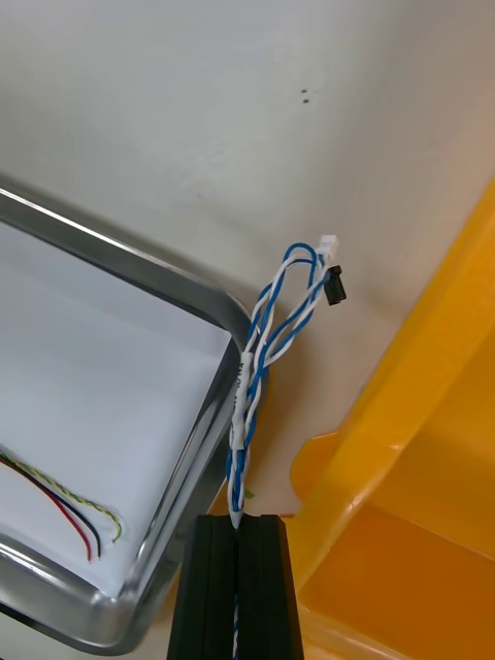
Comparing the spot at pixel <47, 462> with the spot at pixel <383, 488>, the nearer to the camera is the spot at pixel <383, 488>.
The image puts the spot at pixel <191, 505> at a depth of 7.7 inches.
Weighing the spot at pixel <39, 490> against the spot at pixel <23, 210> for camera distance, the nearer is the spot at pixel <23, 210>.
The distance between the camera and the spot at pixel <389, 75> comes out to 5.6 inches.
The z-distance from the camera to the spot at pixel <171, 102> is 6.3 inches.
